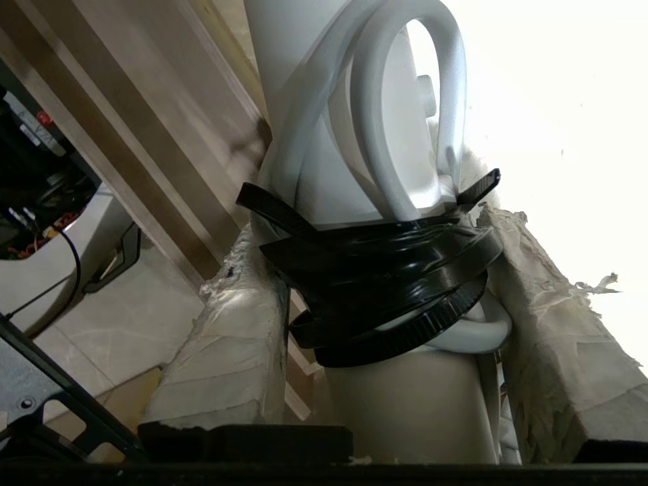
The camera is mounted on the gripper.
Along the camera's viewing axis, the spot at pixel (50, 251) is 0.97 metres out.
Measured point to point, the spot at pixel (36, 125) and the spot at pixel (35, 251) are 0.28 metres apart.
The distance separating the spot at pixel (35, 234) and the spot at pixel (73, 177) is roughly 0.17 metres.
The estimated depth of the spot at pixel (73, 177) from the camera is 0.91 metres.
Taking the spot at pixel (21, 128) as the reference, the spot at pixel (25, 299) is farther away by 0.15 metres.
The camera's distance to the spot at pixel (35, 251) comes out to 0.97 metres.
